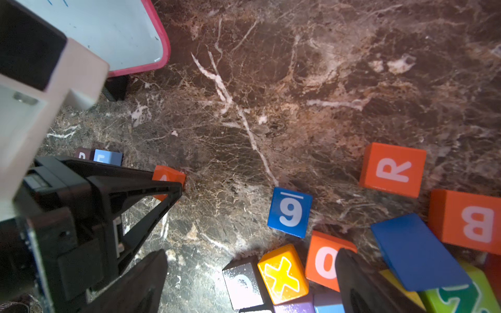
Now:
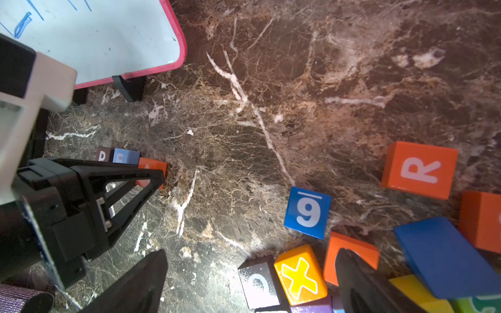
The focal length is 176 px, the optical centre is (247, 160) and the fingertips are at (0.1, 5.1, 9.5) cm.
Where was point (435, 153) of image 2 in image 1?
[407, 154]
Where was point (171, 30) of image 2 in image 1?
[153, 29]
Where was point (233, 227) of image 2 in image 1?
[218, 228]
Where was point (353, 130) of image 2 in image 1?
[333, 132]
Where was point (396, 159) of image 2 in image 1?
[372, 160]
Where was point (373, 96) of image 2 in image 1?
[351, 99]
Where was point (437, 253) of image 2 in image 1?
[408, 248]
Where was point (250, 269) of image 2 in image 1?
[235, 270]
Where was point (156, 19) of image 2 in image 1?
[138, 18]
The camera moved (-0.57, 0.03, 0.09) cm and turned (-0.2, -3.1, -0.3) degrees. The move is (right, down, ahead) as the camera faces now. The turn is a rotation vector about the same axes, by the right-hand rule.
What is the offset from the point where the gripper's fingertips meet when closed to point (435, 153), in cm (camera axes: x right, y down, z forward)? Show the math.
In image 1: (407, 154)
Lens distortion: small
Without the rotation = (407, 154) rotated by (0.2, 3.1, 0.3) degrees = (425, 154)
Shift in x = 425 - 435 = -10 px
Pixels from centre = 425 - 247 = 178 px
Depth = (focal length * move right - pixels from centre * move ahead) / shift = (176 * (-0.57) - 178 * 0.09) / (-10) = (-100.32 - 16.02) / (-10) = -116.34 / (-10) = 11.6 cm
Right of the camera = (x - centre x) * depth / focal length = (435 - 247) * 11.6 / 176 = 12.4 cm
Down from the camera = (y - centre y) * depth / focal length = (153 - 160) * 11.6 / 176 = -0.5 cm
Offset = (right, down, depth) - fingertips = (12.4, -0.5, 11.6) - (0.1, 5.1, 9.5) = (12.3, -5.6, 2.1) cm
If I closed now, would that point be between the fingertips? no
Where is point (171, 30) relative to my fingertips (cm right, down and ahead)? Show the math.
In image 1: (153, 29)
Lens distortion: small
Without the rotation = (153, 29) rotated by (0.2, 3.1, 0.3) degrees = (165, 31)
Shift in x = 165 - 171 = -6 px, too small to triangulate
Depth ≈ 16.4 cm
Right of the camera ≈ -7.1 cm
Down from the camera ≈ -11.4 cm
Offset = (right, down, depth) - fingertips = (-7.1, -11.4, 16.4) - (0.1, 5.1, 9.5) = (-7.2, -16.5, 6.9) cm
If I closed now, would that point be between the fingertips? no
